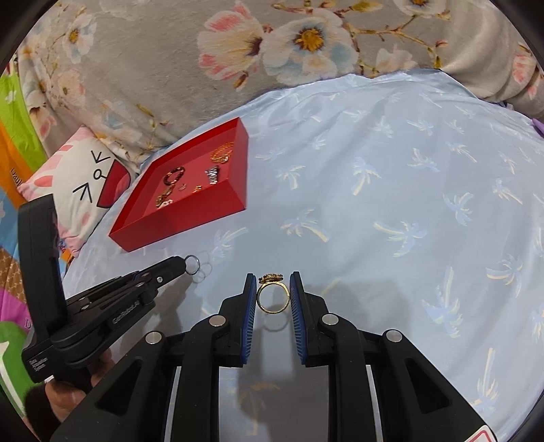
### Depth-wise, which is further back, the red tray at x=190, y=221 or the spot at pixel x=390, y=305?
the red tray at x=190, y=221

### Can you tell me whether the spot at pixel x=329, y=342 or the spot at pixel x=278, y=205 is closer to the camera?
the spot at pixel x=329, y=342

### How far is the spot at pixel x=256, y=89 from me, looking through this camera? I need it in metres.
0.449 m

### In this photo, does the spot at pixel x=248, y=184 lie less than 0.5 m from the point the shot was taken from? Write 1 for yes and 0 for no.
1

